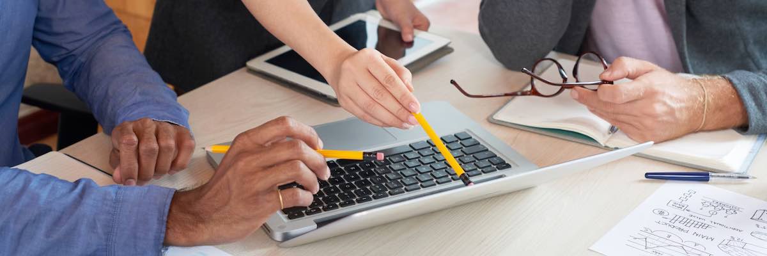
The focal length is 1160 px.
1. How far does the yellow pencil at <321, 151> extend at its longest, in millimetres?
163 mm
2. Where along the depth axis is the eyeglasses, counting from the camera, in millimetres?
1301 mm
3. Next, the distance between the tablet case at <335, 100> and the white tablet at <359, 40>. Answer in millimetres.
157 mm
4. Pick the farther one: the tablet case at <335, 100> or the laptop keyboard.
the tablet case
